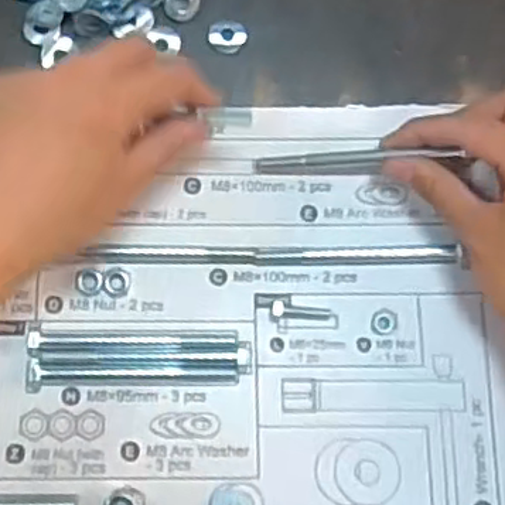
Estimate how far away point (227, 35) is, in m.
0.447
